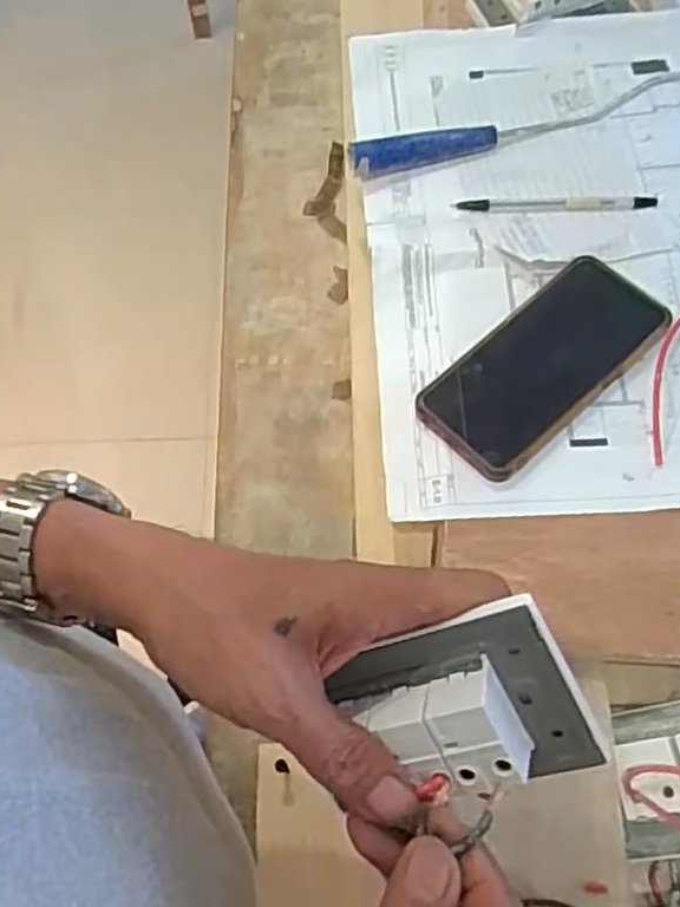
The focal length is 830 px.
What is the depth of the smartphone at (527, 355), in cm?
52.1
